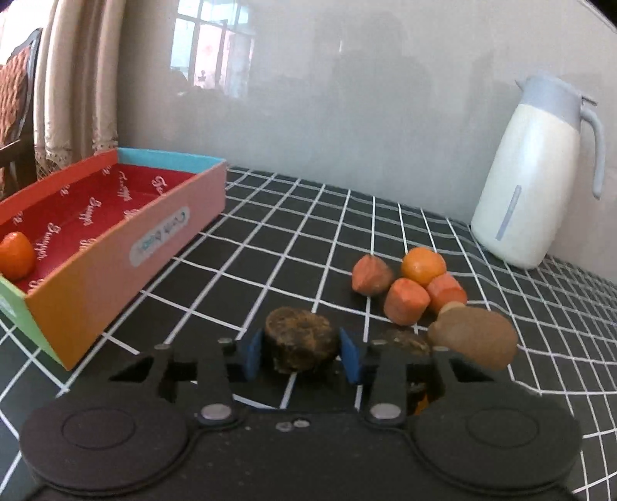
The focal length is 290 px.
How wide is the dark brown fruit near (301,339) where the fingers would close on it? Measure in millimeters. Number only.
32

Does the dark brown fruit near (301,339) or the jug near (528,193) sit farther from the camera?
jug

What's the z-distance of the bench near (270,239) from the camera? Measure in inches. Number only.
10.4

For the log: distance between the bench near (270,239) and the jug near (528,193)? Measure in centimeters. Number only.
30.7

